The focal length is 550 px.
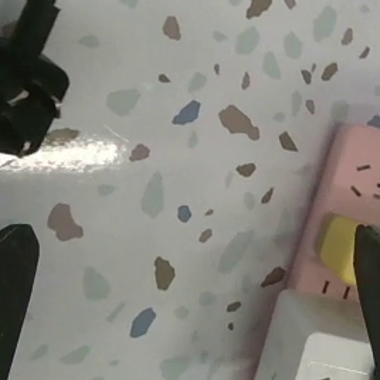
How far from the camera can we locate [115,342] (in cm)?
26.9

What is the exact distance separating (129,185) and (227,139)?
2.22 inches

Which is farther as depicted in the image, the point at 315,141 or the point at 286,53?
the point at 315,141

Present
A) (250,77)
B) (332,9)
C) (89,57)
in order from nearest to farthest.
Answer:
(89,57) → (250,77) → (332,9)

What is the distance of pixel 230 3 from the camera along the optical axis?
0.247 metres

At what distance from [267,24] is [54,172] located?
124mm

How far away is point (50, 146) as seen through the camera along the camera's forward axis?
217mm

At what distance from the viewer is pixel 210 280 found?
0.968 feet

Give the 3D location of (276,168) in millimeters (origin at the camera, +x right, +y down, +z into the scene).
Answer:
(47, -12, 299)

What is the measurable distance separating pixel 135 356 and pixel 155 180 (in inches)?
3.54

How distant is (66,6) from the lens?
7.98 inches

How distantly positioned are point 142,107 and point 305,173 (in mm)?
121

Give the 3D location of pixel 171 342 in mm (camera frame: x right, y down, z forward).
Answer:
(-9, 77, 291)

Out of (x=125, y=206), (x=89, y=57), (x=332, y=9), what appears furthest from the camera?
(x=332, y=9)

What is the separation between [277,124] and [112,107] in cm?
9.9

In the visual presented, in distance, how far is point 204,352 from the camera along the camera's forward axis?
309 mm

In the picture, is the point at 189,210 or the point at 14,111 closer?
the point at 14,111

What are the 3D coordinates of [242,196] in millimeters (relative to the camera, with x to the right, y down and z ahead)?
(28, 3, 290)

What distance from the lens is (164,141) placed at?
9.82 inches

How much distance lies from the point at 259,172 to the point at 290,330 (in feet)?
0.267

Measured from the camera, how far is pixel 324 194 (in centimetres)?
31.1

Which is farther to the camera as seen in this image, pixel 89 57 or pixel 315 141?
pixel 315 141

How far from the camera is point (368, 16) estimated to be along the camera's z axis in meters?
0.307
